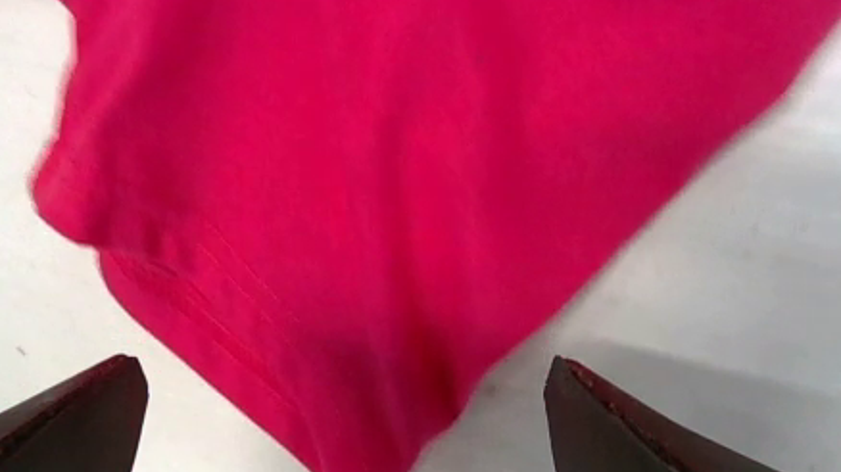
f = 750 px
Question: By how much should the gripper move forward to bring its tips level with the cloth at pixel (400, 66) in mm? Roughly is fine. Use a full sentence.
Answer: Measured along the approach axis, the fingertips are short of the cloth at pixel (400, 66) by 71 millimetres.

Question: Could you work out how far sideways the hand has to go to line up with the cloth at pixel (400, 66) in mm? Roughly is fine. Use a full sentence.
Answer: The left/right gap between the gripper fingers and the cloth at pixel (400, 66) measures 11 millimetres to the right.

